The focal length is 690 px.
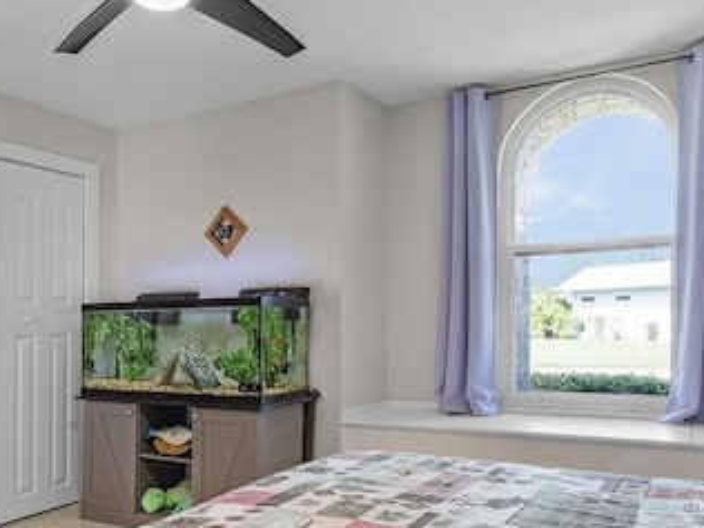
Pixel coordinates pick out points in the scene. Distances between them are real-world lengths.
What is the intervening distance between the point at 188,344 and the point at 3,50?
5.55 ft

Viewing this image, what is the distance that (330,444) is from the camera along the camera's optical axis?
3.70 m

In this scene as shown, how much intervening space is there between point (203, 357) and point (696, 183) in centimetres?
255

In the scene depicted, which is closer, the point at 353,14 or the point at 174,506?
the point at 353,14

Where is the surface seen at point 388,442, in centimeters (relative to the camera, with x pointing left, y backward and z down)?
(-18, -352, 91)

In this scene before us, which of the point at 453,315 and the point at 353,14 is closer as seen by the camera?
the point at 353,14

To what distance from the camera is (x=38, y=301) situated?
13.0ft

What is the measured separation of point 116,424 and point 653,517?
287 centimetres

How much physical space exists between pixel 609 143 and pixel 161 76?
243 centimetres

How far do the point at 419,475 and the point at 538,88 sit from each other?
2.60 meters

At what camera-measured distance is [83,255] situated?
168 inches

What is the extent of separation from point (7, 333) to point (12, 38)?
1621 millimetres

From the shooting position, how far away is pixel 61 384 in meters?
4.08

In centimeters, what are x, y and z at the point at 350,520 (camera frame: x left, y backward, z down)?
(1, -162, 61)

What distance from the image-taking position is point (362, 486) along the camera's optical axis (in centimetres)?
193

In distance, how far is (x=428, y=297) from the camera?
4157mm

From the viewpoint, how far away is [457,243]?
3.93 metres

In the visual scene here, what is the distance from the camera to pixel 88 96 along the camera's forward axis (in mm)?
3884

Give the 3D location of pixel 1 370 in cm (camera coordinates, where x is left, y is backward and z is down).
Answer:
(198, -369, 60)

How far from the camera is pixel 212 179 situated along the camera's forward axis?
4.20 m

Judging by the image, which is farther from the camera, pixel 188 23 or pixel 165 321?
pixel 165 321
